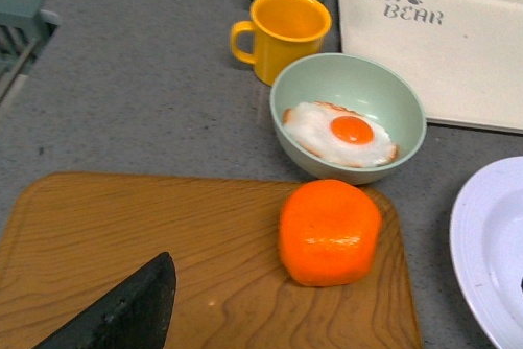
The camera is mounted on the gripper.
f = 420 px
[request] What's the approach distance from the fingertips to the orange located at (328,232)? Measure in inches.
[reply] roughly 5.5in
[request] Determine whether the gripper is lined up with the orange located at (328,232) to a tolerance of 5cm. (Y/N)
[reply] N
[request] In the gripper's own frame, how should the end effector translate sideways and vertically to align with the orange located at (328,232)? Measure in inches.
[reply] right 0.1in, down 3.5in
